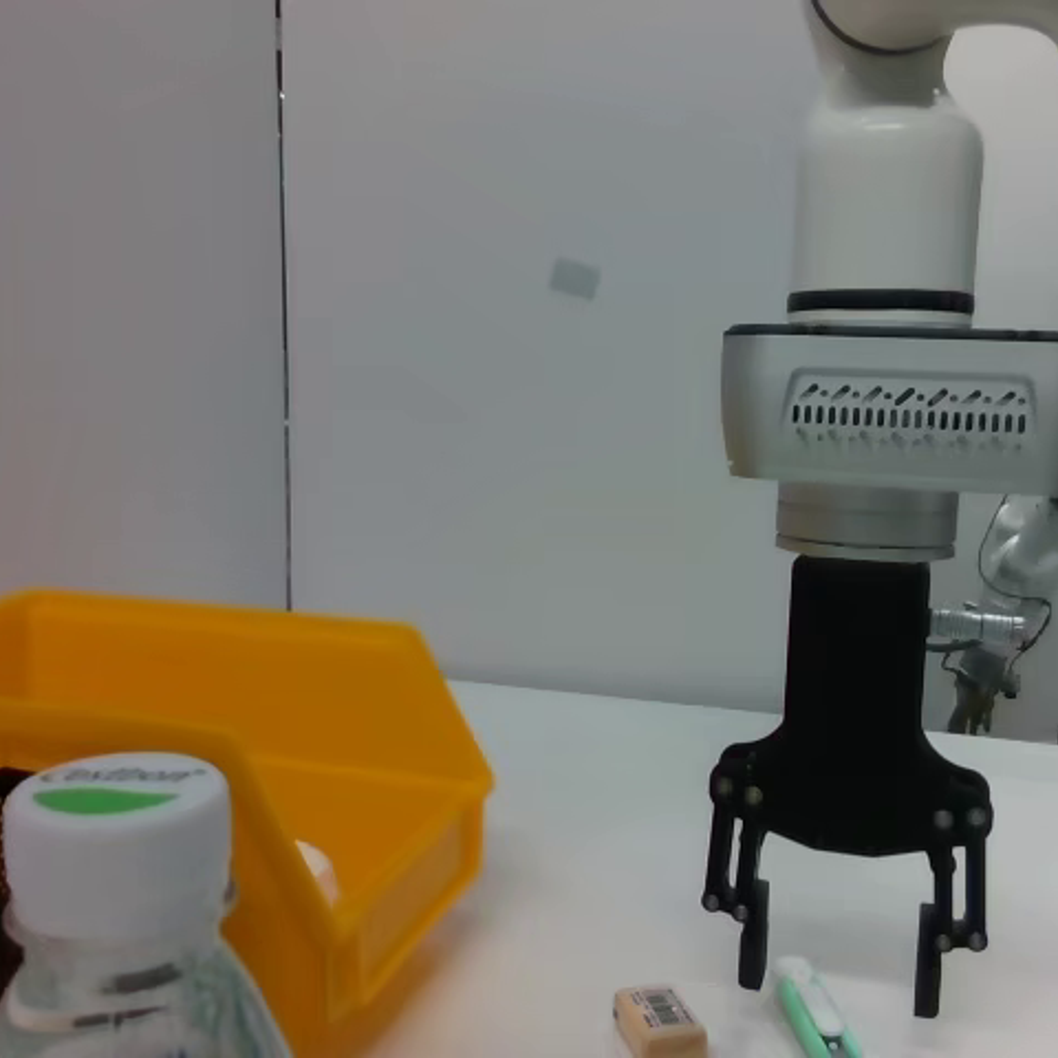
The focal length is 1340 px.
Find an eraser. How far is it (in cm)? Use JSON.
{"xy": [660, 1026], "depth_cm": 44.9}
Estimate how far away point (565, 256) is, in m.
0.837
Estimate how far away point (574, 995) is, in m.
0.493
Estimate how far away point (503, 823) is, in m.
0.652
